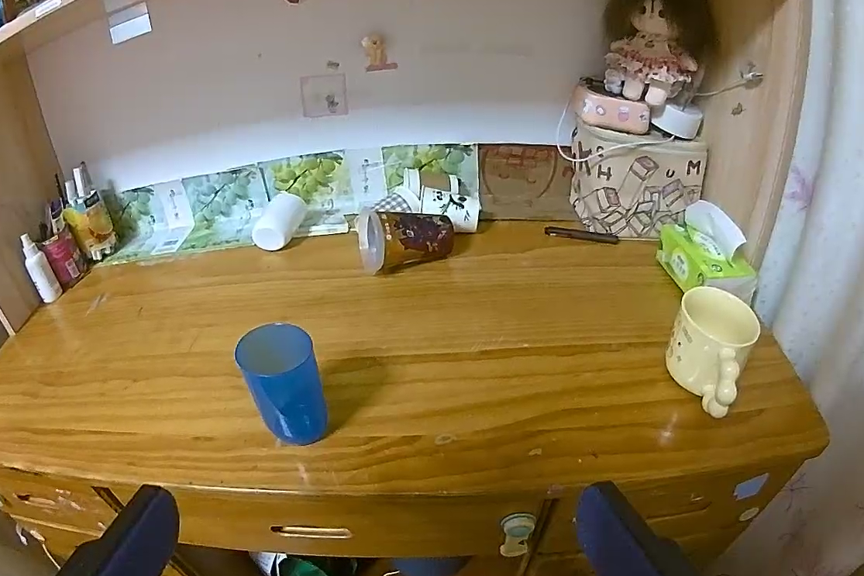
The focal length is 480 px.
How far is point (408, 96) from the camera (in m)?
0.679
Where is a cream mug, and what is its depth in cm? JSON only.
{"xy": [714, 338], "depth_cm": 37.0}
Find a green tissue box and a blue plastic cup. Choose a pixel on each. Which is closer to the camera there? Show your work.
Green tissue box: pixel (688, 251), depth: about 51.2 cm
Blue plastic cup: pixel (275, 356), depth: about 38.8 cm
Compare the depths: 38.8 < 51.2
Closer to the camera: blue plastic cup
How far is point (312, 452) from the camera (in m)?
0.436
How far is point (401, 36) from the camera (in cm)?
61.4
